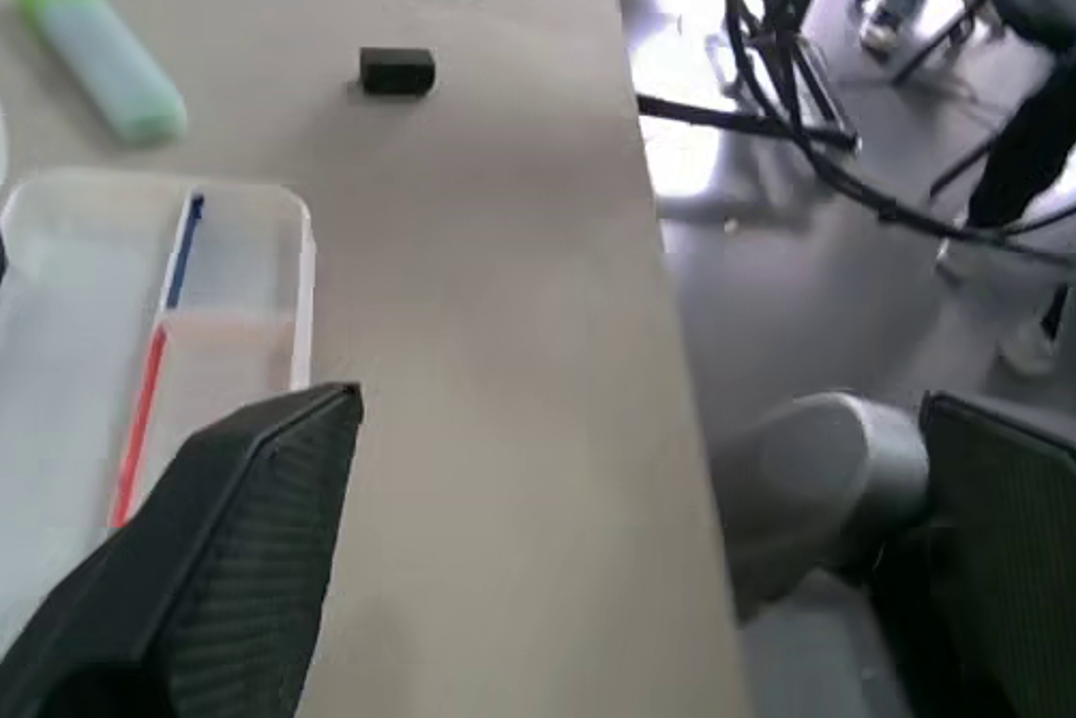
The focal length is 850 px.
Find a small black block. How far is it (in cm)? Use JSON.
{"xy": [399, 71], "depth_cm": 34.2}
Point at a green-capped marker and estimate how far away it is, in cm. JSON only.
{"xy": [99, 43], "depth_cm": 31.1}
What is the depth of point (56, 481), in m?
0.191
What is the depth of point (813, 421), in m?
0.444
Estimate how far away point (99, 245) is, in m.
0.245
